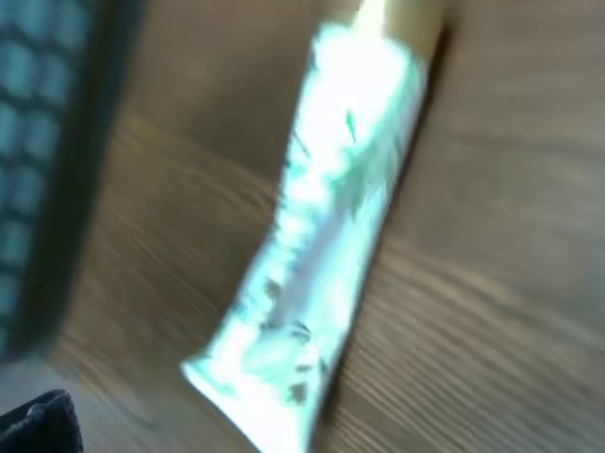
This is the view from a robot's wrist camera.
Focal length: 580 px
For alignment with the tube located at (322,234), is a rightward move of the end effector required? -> No.
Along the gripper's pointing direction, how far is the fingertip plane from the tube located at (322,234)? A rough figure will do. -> 6 inches.
